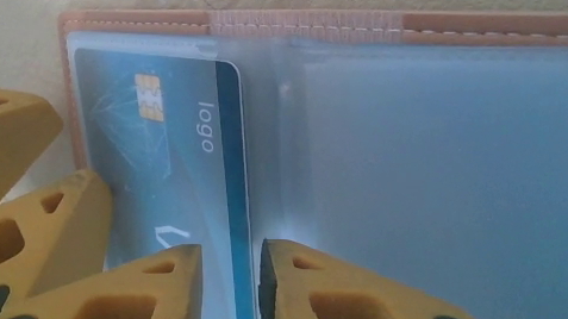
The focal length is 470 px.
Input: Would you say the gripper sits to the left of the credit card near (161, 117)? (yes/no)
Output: No
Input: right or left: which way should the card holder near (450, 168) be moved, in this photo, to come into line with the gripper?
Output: Left
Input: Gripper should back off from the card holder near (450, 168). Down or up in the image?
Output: Down
